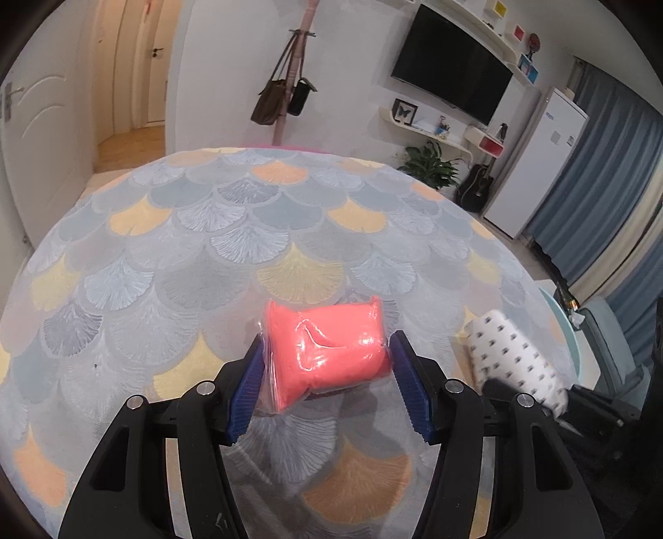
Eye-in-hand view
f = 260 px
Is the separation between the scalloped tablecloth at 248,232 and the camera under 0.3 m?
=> Yes
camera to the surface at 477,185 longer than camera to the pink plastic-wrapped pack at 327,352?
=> Yes
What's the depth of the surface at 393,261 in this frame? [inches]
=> Close to 8.0 in.
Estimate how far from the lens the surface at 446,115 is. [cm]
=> Roughly 157.9 cm.
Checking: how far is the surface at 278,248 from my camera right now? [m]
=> About 0.179 m.
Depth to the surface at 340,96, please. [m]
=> It's about 1.319 m away.
